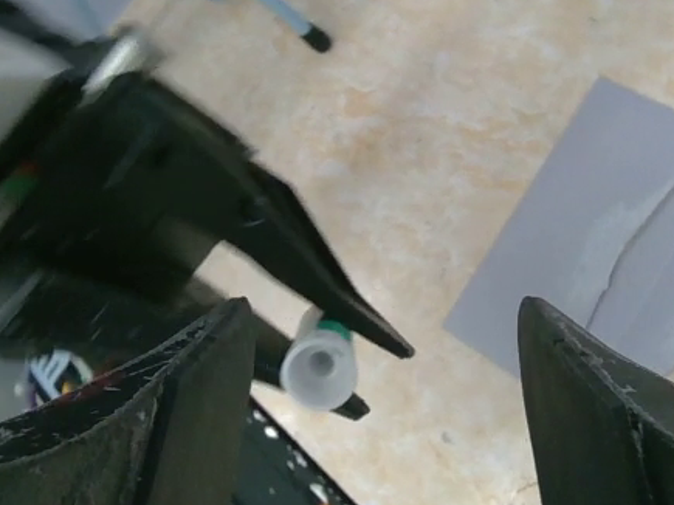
| more remote of the surface at (429, 346) and the surface at (95, 62) | the surface at (429, 346) |
| the surface at (115, 499) depth estimate | 7.7cm |
| farther object (the surface at (645, 70) | the surface at (273, 394)) | the surface at (273, 394) |
| closer: the surface at (68, 250) or the surface at (439, 281) | the surface at (68, 250) |
| est. distance the surface at (115, 499) to the surface at (273, 394) | 47.1cm |
| spatial distance the surface at (645, 70) to the surface at (95, 62) | 42.8cm |
